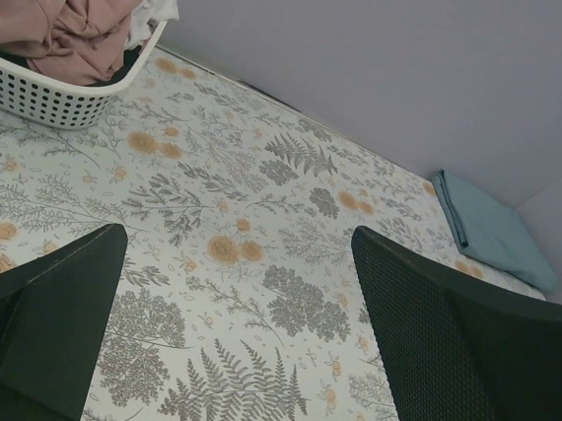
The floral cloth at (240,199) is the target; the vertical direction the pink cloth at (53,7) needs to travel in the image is down.
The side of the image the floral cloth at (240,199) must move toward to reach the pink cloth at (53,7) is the left.
